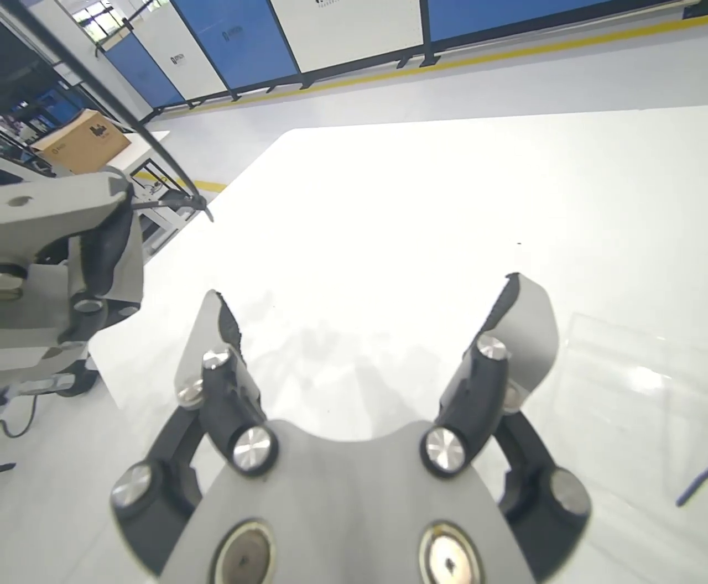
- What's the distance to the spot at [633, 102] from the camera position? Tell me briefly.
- Depth: 118 cm.
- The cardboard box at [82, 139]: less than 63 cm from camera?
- No.
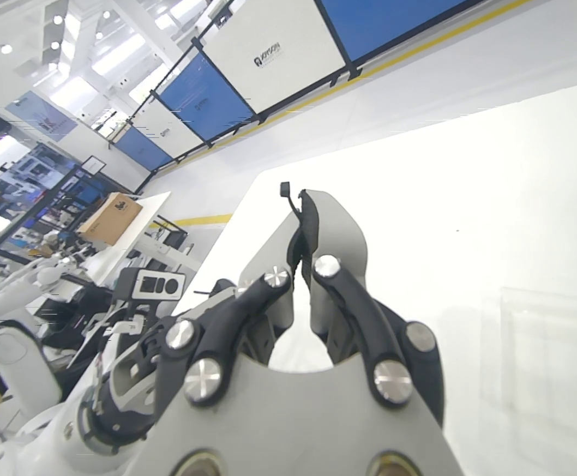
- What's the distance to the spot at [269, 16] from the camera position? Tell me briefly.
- Depth: 202 cm.
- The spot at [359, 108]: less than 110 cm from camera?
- No.
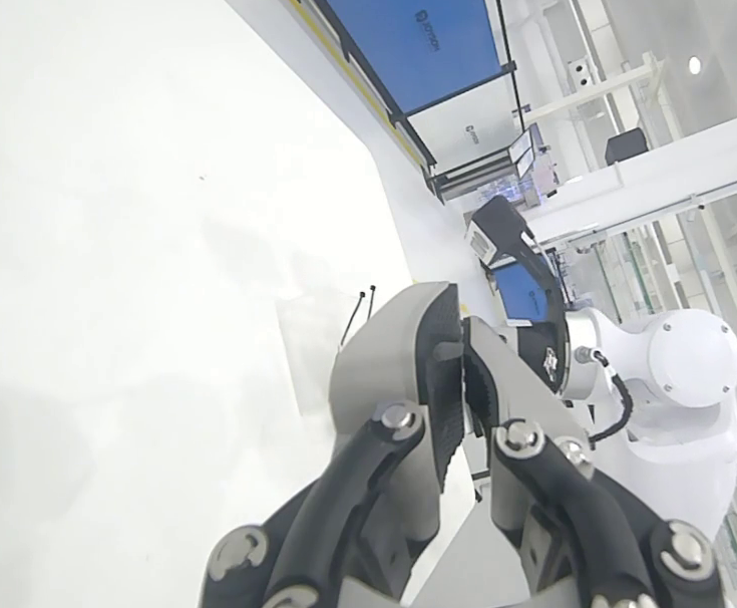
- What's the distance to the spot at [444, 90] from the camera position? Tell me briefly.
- Depth: 249 cm.
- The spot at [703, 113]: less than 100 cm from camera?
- No.
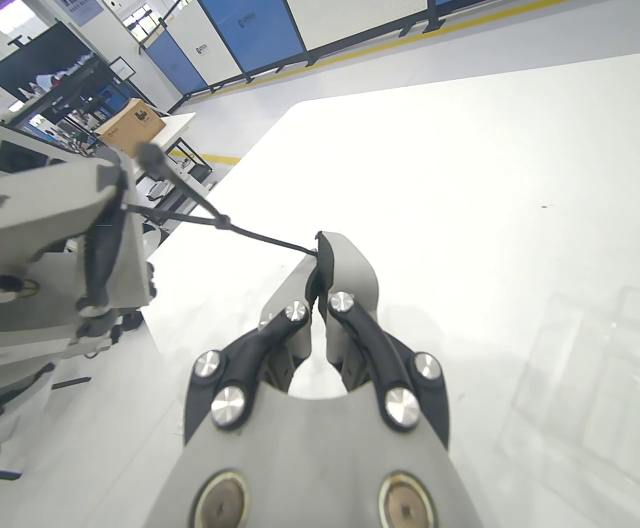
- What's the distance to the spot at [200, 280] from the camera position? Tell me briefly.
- Depth: 36 cm.
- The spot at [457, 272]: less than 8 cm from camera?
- No.
